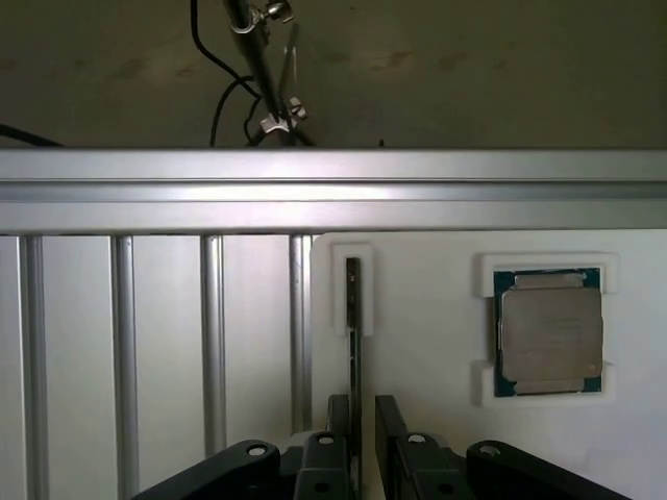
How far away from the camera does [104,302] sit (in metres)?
0.185

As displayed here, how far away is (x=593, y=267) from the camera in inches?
6.65

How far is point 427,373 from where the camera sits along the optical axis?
7.02 inches

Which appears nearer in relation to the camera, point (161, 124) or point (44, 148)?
point (44, 148)

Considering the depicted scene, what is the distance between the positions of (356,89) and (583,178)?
93.4 cm

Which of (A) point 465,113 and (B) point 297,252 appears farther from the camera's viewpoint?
(A) point 465,113

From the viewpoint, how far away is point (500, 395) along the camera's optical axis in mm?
170

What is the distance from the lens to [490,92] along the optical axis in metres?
1.048

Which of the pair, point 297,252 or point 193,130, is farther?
point 193,130

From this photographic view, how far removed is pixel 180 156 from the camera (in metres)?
0.183

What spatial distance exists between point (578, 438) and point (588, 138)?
3.617 feet

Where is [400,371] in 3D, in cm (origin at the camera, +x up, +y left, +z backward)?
(-5.1, -3.0, -17.8)

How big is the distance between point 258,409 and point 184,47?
3.529 feet

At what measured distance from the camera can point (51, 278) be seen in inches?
7.22

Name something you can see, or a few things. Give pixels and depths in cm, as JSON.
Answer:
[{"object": "white tray", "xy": [437, 406], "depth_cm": 17.9}, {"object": "ram", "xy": [353, 350], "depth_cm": 15.7}, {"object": "aluminium rail", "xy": [335, 189], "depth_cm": 18.5}, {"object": "processor", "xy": [548, 330], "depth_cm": 16.6}]

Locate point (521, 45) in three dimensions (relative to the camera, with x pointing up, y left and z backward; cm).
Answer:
(54.5, -49.1, -105.4)

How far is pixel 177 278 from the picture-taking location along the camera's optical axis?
0.610 ft

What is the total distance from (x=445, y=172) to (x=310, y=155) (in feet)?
0.202
